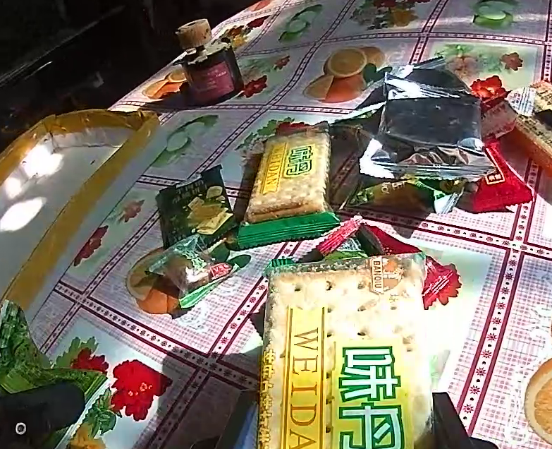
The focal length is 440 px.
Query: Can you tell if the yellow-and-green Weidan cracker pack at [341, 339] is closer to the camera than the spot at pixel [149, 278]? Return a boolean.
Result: true
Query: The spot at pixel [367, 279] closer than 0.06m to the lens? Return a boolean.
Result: false
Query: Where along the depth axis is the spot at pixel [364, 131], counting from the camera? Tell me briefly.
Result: Looks like 0.280m.
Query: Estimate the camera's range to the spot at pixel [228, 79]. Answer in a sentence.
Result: I'd say 0.448m.
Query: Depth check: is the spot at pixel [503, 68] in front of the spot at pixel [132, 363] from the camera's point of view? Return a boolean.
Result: false
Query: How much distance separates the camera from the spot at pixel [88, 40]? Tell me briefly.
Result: About 1.646m from the camera.
